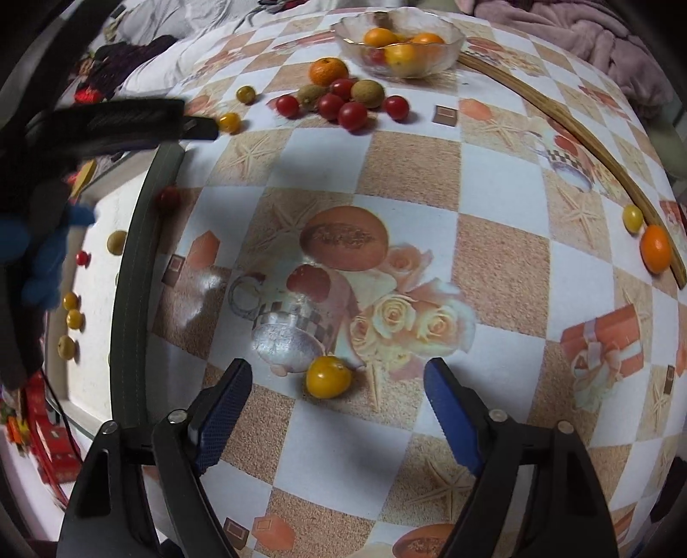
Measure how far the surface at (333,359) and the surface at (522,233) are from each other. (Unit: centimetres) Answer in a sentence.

As the crow flies, the surface at (333,359) to the surface at (522,233) is 13.5 cm.

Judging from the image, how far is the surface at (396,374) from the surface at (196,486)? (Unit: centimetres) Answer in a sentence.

The actual distance between the surface at (396,374) and the surface at (196,486) is close to 10.7 cm.

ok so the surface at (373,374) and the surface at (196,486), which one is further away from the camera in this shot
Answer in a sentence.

Comparing the surface at (196,486) and the surface at (373,374), the more distant object is the surface at (373,374).

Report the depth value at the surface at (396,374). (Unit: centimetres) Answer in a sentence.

The surface at (396,374) is at a depth of 13.0 cm.

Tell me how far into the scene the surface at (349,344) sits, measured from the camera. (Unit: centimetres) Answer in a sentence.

The distance between the lens and the surface at (349,344) is 13.8 cm.

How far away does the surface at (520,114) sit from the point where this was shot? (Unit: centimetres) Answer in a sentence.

The range from the camera to the surface at (520,114) is 14.9 cm.

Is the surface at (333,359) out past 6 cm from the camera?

yes

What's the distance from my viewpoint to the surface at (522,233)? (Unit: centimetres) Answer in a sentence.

The camera's distance to the surface at (522,233) comes out to 13.1 cm.

